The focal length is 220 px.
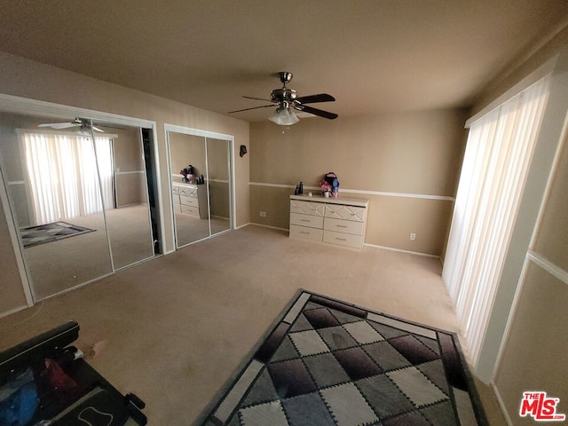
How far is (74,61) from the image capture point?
216 cm

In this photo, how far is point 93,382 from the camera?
1.46 metres

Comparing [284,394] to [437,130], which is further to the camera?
[437,130]

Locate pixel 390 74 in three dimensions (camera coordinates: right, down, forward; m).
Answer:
(1.11, -1.45, 2.27)

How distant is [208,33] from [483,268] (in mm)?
3000

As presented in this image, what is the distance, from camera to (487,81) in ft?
7.69

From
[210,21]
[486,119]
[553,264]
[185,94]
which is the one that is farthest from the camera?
[185,94]

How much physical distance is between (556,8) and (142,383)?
353 cm

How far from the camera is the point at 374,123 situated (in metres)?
3.99

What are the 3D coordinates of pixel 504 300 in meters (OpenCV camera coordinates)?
(1.55, 0.61, 1.53)

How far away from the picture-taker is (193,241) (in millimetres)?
4230

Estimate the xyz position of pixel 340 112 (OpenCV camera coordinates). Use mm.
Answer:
(1006, -1798, 3881)

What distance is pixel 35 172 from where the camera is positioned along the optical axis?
8.75 feet

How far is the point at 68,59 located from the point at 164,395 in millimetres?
3095

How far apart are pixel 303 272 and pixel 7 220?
3.32 m

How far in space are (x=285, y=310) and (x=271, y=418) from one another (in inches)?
41.3

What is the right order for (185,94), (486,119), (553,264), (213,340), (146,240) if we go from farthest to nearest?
(146,240)
(185,94)
(486,119)
(213,340)
(553,264)

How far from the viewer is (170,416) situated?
137 cm

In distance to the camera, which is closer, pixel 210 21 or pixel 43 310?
pixel 210 21

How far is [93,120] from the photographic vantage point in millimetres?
2725

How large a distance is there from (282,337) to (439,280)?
8.20ft

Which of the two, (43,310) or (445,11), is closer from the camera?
(445,11)

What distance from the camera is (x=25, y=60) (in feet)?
6.86
